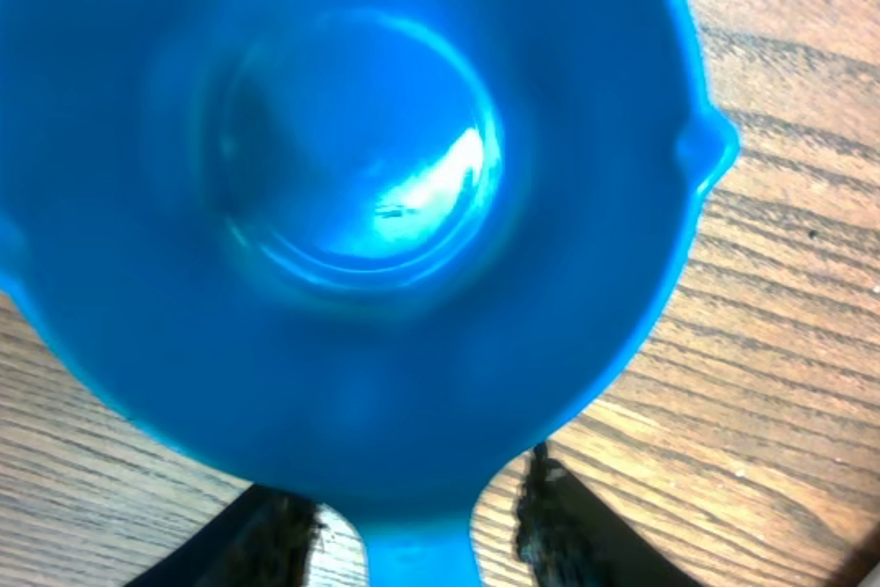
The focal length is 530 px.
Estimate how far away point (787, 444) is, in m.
0.142
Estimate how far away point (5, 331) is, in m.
0.112
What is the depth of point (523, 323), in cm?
9.4
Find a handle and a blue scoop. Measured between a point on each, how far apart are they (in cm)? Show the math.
Handle: pixel (421, 553), depth ≈ 7.6 cm
Blue scoop: pixel (326, 222), depth ≈ 10.9 cm
Offset in the image plane ≈ 5.6 cm
Depth offset = 10.9 - 7.6 = 3.3 cm
Straight-line distance = sqrt(offset in the image plane^2 + depth offset^2) = sqrt(5.6^2 + 3.3^2) = 6.5 cm
